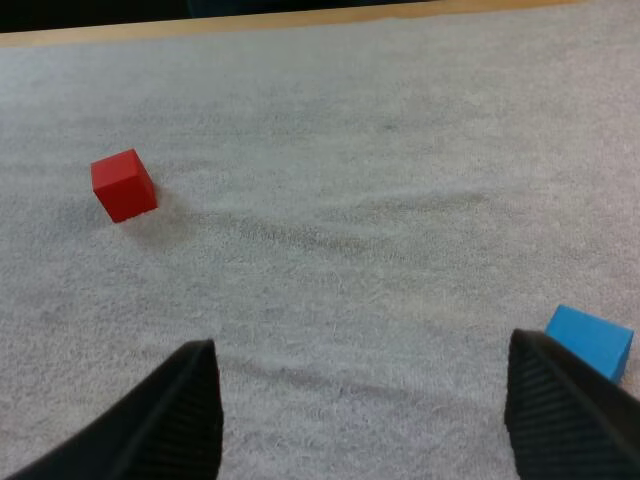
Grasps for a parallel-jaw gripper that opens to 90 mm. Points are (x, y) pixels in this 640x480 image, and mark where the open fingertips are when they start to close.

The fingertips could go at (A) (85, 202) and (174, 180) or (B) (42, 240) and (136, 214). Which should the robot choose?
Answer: A

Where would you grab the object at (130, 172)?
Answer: [[95, 207], [164, 183]]

